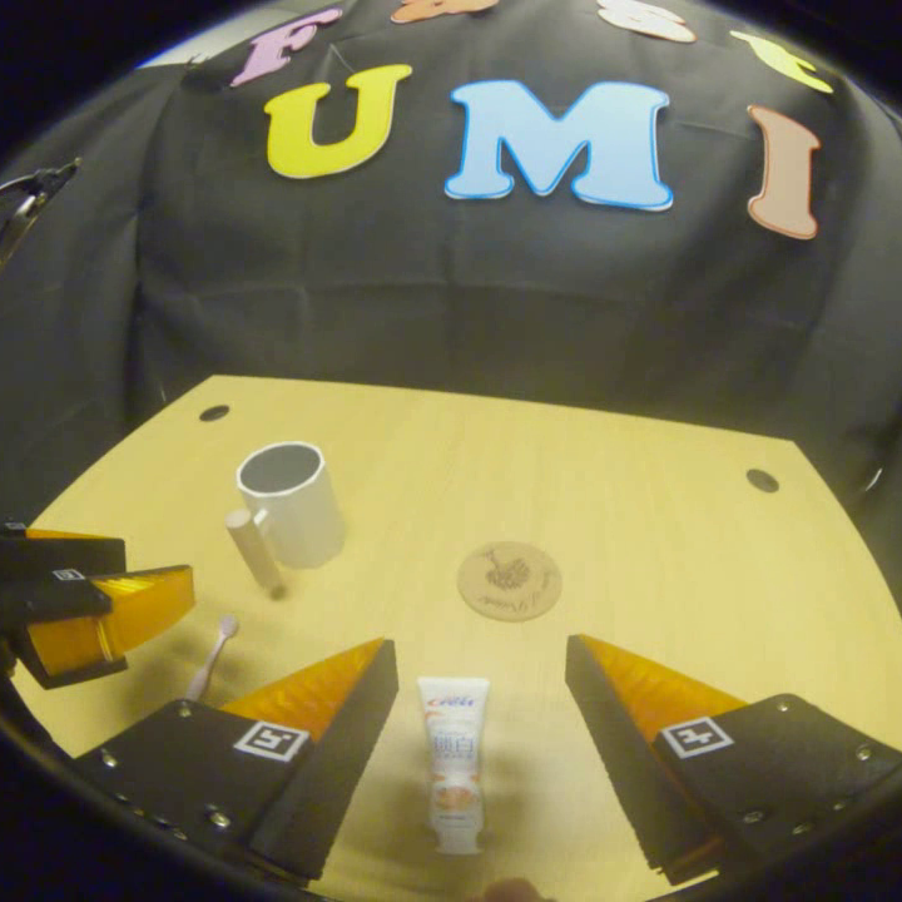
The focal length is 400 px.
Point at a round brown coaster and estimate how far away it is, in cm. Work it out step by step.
Location: (510, 578)
Endpoints: (457, 581), (561, 581)
Apparent span = 561 - 457 = 104 px
True span ≈ 9.2 cm
Depth = focal length · true span / apparent span = 400 · 9.2 / 104 = 35.4 cm
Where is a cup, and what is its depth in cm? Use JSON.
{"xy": [281, 477], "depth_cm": 32.6}
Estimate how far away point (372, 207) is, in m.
0.554
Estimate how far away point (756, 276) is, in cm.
46.6
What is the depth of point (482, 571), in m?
0.347
